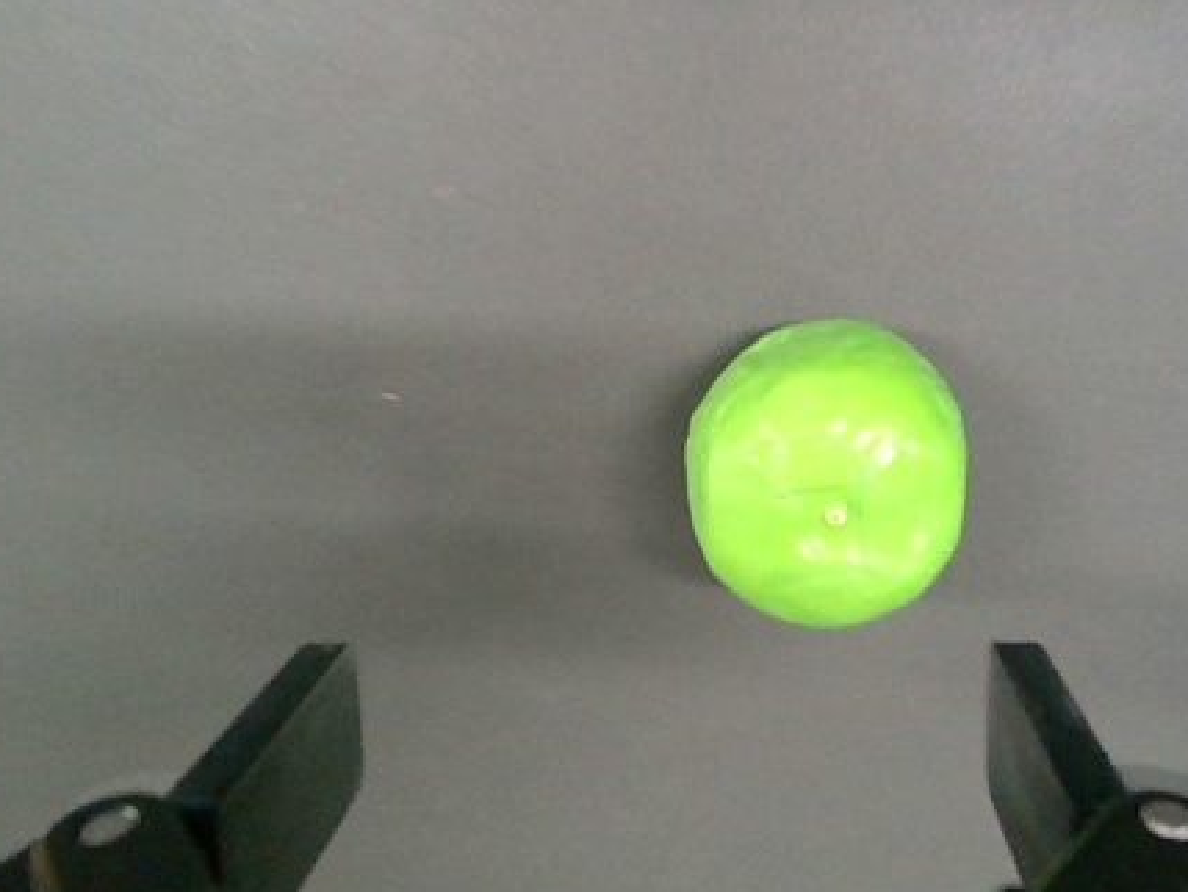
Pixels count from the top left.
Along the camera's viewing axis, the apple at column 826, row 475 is 24.2 centimeters out.
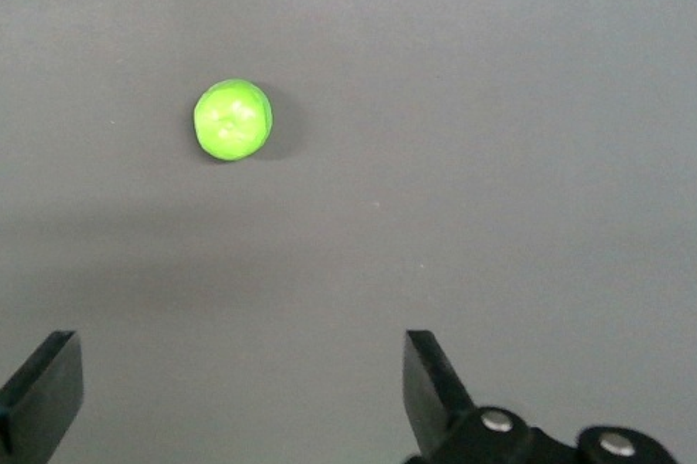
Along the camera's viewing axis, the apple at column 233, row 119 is 49.8 centimeters out.
